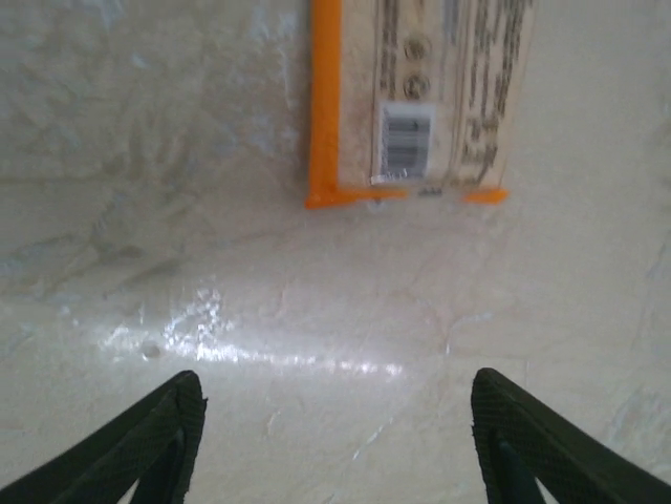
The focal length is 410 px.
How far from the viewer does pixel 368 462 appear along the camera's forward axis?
17.2cm

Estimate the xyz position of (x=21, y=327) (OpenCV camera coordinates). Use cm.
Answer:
(-9.3, 2.3, 12.1)

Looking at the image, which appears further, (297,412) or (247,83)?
(297,412)

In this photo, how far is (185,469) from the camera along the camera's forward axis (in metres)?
0.083

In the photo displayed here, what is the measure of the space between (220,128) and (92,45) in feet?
0.128

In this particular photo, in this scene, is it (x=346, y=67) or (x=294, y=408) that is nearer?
(x=346, y=67)

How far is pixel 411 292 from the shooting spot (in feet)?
0.518

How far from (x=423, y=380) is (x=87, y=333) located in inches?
4.95

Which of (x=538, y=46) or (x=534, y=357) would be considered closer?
(x=538, y=46)

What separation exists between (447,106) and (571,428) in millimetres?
96

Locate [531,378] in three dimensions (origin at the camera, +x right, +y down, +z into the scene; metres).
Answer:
(0.093, 0.060, 0.188)

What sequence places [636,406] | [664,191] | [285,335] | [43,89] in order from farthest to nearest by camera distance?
[636,406], [664,191], [285,335], [43,89]

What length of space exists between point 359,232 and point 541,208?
8.0cm

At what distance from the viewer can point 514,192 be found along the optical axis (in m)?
0.161

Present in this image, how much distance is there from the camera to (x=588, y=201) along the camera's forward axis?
0.173 metres

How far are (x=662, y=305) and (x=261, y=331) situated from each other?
199mm

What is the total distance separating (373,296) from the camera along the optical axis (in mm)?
154

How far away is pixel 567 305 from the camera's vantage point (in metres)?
0.184

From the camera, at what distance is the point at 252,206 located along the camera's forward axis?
0.435 feet

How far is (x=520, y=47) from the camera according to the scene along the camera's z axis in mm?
132

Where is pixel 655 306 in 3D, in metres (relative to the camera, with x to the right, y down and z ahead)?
(0.162, 0.028, 0.202)

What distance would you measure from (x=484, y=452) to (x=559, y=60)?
0.143 meters

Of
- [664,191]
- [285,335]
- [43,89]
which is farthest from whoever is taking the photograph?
[664,191]
